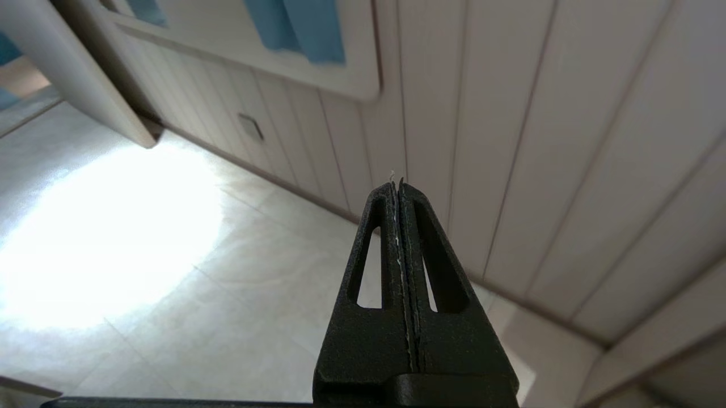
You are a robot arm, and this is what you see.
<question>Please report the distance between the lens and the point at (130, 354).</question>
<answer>115.1 cm.</answer>
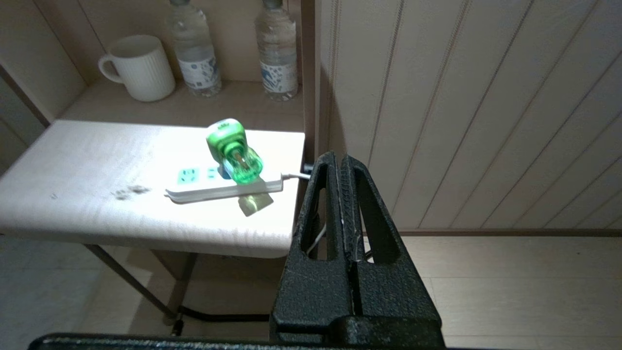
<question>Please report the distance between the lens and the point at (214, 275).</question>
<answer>120.0 cm.</answer>
